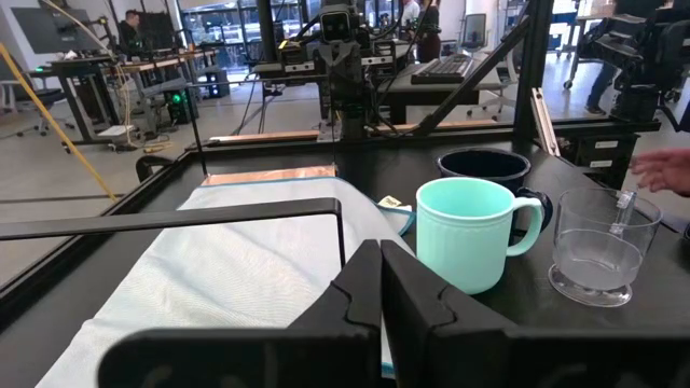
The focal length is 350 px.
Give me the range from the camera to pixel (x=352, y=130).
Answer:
74.4cm.
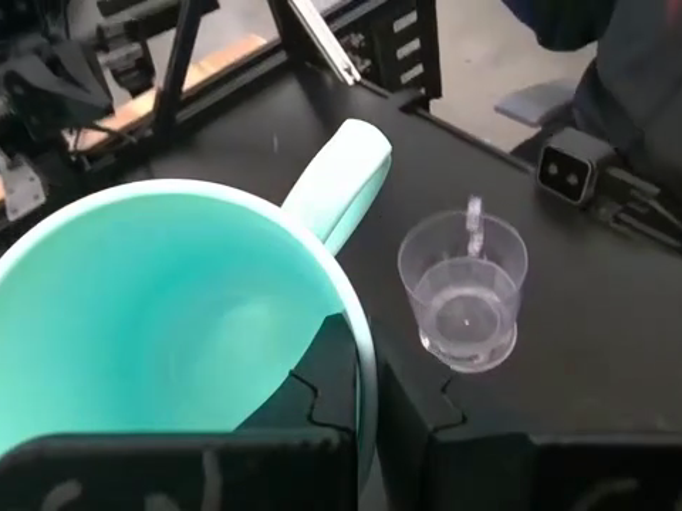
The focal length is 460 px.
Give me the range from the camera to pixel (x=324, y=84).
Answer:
59.4cm.
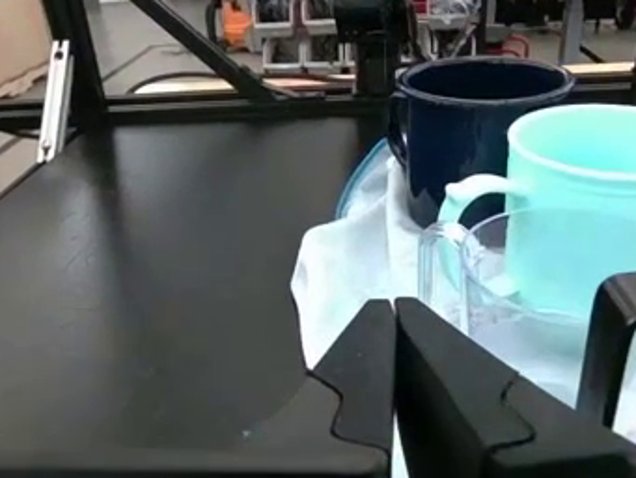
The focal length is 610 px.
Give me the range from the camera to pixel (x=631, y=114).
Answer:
27.5cm.
